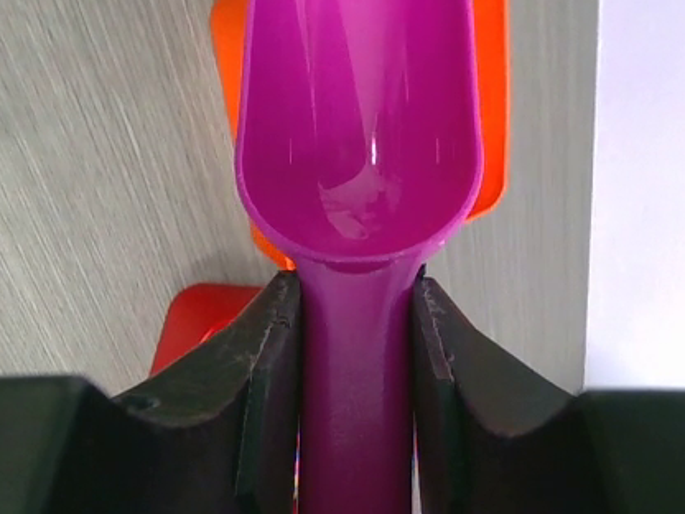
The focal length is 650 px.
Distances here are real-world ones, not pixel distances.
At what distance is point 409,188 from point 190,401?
74mm

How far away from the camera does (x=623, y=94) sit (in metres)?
0.567

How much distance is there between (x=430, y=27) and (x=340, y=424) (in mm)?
85

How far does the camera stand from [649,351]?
678 mm

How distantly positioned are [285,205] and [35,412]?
0.100 m

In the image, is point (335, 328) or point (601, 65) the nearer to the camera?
point (335, 328)

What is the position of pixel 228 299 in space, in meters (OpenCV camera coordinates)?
(-0.073, 0.026, 0.420)

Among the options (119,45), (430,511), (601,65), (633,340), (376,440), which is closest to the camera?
(430,511)

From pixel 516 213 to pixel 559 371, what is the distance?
0.813ft

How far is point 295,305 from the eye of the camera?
0.401ft

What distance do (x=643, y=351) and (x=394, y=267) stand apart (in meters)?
0.651

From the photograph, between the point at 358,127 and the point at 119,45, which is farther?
the point at 119,45

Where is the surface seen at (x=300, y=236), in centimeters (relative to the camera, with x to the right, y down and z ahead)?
(-0.8, -0.4, 12.9)

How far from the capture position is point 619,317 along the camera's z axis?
2.275 feet

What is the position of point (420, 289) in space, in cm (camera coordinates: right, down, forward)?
(1.6, 0.6, 12.9)

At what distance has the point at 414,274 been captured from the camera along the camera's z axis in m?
0.130

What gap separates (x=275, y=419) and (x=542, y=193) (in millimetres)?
555

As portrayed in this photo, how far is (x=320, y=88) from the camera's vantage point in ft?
0.460

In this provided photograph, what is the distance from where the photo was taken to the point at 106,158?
0.369 meters

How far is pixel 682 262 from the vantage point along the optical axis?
1.948 ft

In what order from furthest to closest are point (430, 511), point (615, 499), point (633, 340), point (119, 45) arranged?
point (633, 340) → point (119, 45) → point (430, 511) → point (615, 499)

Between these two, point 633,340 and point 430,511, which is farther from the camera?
point 633,340

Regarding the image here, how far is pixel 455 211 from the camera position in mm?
128
